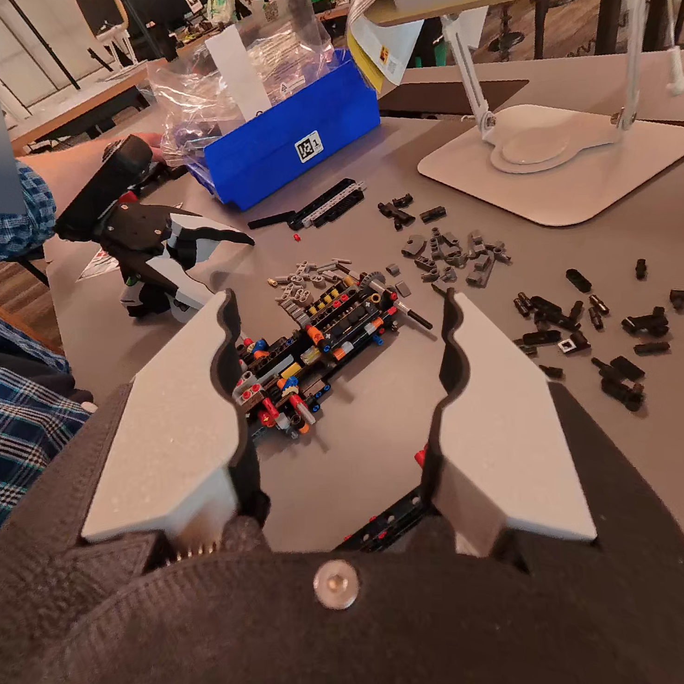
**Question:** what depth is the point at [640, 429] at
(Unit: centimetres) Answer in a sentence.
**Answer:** The distance from the camera to the point at [640, 429] is 20.3 cm.

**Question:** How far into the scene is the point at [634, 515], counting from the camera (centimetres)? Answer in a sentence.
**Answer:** The point at [634, 515] appears at a camera distance of 6.3 cm.

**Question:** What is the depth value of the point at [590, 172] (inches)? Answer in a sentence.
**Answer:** From the viewpoint of this photo, the point at [590, 172] is 13.3 in away.

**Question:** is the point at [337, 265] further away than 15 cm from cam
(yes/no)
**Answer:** Yes

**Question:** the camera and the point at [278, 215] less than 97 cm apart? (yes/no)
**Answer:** Yes

